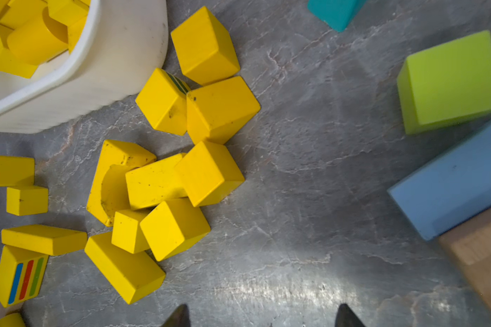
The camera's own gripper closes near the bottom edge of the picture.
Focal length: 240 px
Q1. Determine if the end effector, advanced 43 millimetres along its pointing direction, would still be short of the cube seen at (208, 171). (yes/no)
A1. yes

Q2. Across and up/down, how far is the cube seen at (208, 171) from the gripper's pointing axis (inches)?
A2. left 1.3 inches; up 1.2 inches

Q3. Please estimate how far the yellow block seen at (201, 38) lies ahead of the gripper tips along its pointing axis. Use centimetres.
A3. 10.7 centimetres

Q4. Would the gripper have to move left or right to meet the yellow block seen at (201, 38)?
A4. left

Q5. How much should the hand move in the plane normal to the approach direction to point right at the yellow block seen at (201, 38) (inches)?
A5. left 1.5 inches; up 3.9 inches

